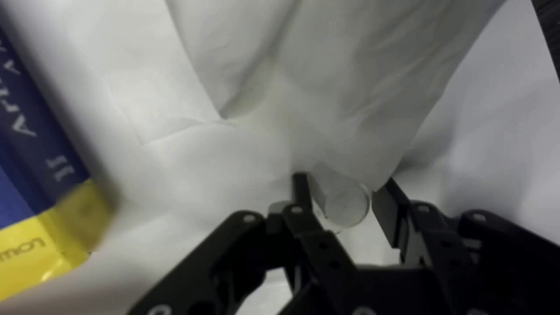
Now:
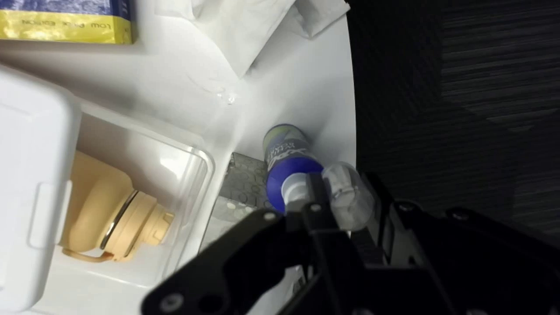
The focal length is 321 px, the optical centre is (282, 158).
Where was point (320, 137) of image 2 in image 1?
[522, 212]
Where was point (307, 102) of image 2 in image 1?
[483, 165]
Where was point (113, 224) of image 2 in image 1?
out of view
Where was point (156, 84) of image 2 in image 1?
hidden
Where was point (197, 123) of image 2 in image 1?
hidden
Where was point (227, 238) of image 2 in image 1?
on the gripper
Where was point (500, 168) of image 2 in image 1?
out of view
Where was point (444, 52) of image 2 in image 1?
out of view
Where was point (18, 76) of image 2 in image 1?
out of view
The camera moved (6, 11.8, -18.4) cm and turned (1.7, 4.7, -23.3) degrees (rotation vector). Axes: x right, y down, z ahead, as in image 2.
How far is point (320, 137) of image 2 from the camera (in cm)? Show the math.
Same point in image 1: (522, 212)
Lens distortion: small
Corrected for the turn = (522, 212) rotated by (-1.7, -4.7, 23.3) degrees = (446, 300)
Parallax in y = 300 - 137 = 163 px
Pixels from centre = 300 - 158 = 142 px
Depth = (focal length * move down - pixels from centre * move ahead) / parallax = (321 * 11.8 - 142 * (-18.4)) / 163 = (3787.8 - (-2612.8)) / 163 = 6400.6 / 163 = 39.3 cm
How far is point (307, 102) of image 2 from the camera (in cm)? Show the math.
Same point in image 1: (483, 165)
Lens distortion: small
Corrected for the turn = (483, 165) rotated by (-1.7, -4.7, 23.3) degrees = (430, 244)
Parallax in y = 244 - 102 = 142 px
Pixels from centre = 244 - 158 = 86 px
Depth = (focal length * move down - pixels from centre * move ahead) / parallax = (321 * 11.8 - 86 * (-18.4)) / 142 = (3787.8 - (-1582.4)) / 142 = 5370.2 / 142 = 37.8 cm
